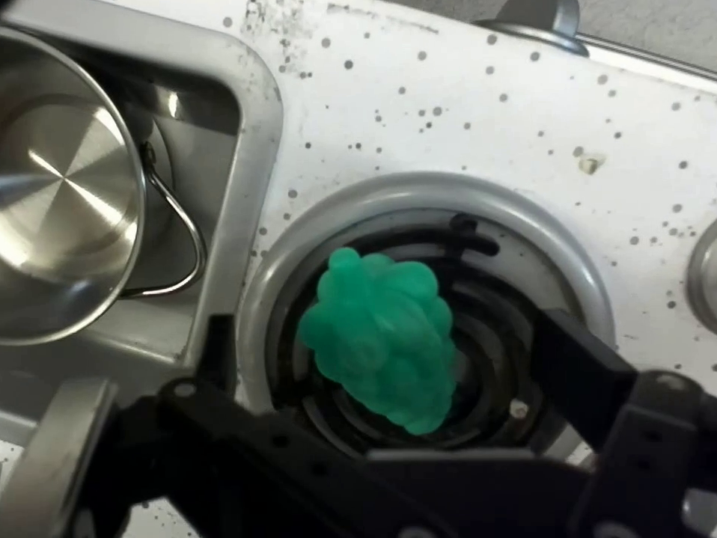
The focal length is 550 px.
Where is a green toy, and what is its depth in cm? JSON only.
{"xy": [376, 325], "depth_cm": 15.1}
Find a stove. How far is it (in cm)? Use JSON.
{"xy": [445, 221], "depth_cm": 18.8}
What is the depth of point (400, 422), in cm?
17.4
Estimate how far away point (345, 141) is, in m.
0.192
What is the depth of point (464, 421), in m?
0.197
